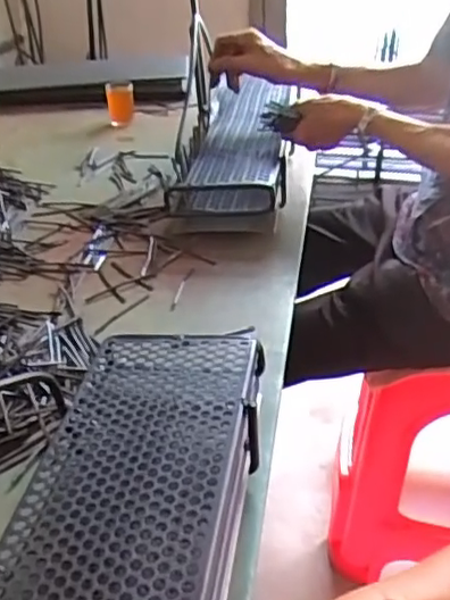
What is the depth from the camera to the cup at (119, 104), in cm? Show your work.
Opposite edges: (118, 82), (121, 126)
True size parallel to the image plane ≈ 9.2 cm
Apparent size = √((121 - 118)² + (126 - 82)²) = 44 px
Focal length ≈ 680 px
Depth = focal length × true size / apparent size = 680 × 9.2 / 44 = 142.2 cm
